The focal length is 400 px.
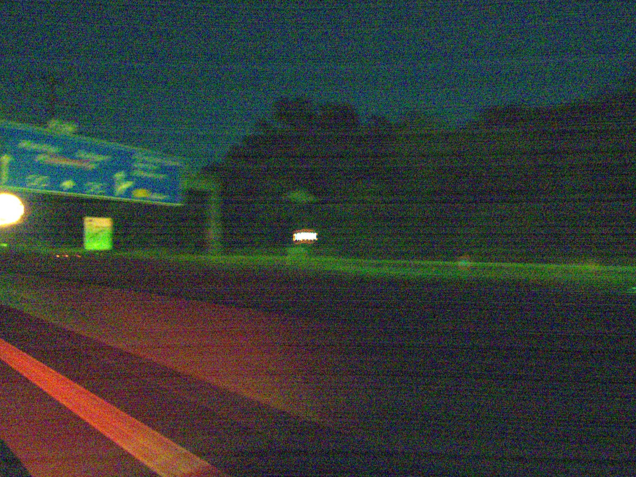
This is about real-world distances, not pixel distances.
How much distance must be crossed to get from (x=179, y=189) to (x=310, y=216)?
40.1 feet

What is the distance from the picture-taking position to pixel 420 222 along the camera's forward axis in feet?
89.6

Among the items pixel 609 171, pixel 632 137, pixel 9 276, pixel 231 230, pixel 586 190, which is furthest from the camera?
pixel 231 230

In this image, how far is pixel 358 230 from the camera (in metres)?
29.5

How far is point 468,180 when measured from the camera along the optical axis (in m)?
31.4

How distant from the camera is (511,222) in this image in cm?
2275

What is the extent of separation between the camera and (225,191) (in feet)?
158

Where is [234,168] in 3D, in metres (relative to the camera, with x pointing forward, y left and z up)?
(51.70, 11.00, 8.90)

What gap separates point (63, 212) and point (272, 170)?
49.9m

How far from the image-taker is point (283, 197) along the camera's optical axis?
35.0m

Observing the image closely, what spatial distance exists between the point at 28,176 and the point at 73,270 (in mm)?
24305

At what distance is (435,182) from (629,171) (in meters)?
10.9

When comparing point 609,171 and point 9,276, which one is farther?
point 609,171

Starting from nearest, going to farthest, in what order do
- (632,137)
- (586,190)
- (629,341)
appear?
1. (629,341)
2. (586,190)
3. (632,137)

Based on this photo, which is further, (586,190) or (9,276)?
(586,190)

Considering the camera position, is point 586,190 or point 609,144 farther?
point 609,144

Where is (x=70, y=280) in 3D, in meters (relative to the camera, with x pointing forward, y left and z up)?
(7.49, 4.82, -0.79)

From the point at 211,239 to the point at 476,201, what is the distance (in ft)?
79.7

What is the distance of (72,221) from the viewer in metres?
69.6

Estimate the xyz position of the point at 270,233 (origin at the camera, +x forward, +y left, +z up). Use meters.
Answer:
(36.13, 4.32, 0.45)

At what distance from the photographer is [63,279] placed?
783 cm

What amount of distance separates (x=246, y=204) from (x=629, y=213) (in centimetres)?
3243

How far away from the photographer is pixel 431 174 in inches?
1163
